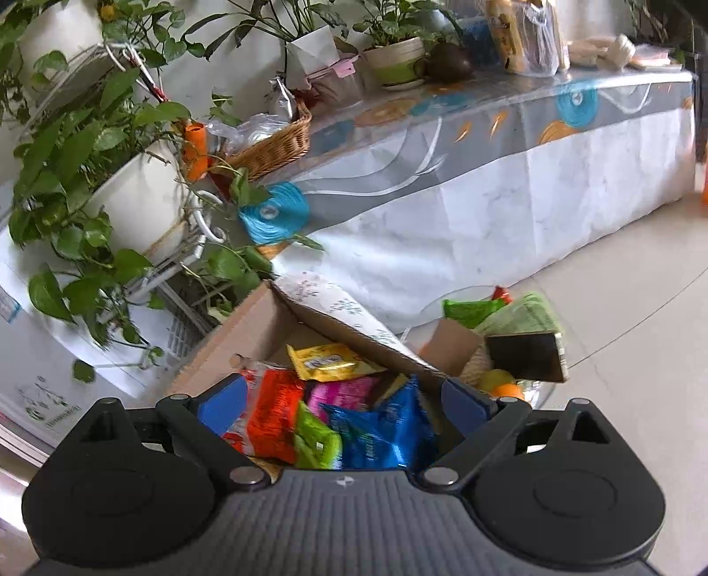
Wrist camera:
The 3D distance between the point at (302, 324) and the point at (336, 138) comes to 318 mm.
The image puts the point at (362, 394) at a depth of 295 mm.
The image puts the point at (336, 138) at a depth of 506 mm.
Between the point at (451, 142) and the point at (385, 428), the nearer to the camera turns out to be the point at (385, 428).
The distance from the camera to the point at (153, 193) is 389 mm.
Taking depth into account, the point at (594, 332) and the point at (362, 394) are 537 mm apart.
